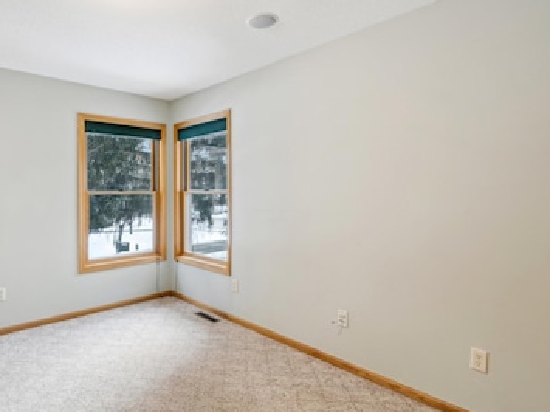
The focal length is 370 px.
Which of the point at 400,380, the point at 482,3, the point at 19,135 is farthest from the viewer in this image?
the point at 19,135

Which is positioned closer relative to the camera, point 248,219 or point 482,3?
point 482,3

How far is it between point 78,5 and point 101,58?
891 millimetres

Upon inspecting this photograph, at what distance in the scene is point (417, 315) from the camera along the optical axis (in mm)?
2524

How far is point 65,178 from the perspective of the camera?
11.5ft

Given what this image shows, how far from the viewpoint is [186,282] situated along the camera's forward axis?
14.1 ft

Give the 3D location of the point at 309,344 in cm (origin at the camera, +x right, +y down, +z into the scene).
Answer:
(24, 112, 312)

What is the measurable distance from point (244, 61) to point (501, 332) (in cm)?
264

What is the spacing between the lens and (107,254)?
3.97 m

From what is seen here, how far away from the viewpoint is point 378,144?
265 cm

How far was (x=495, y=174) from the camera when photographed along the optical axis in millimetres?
2211

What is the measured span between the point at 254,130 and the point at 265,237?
1005mm

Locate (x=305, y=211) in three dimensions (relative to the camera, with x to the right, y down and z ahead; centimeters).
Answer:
(22, 4, 311)

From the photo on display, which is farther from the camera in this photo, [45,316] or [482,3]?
[45,316]

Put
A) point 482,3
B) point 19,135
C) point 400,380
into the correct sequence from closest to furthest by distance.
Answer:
point 482,3 → point 400,380 → point 19,135

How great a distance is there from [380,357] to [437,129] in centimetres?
156

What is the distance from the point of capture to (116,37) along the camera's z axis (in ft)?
8.28

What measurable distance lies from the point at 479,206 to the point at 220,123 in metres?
2.42

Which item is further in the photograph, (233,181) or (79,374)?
(233,181)

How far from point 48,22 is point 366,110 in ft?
7.44

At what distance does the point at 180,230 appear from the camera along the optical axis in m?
4.41

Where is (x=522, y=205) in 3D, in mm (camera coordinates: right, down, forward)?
(1263, -13, 2138)

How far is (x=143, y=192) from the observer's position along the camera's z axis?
4225mm
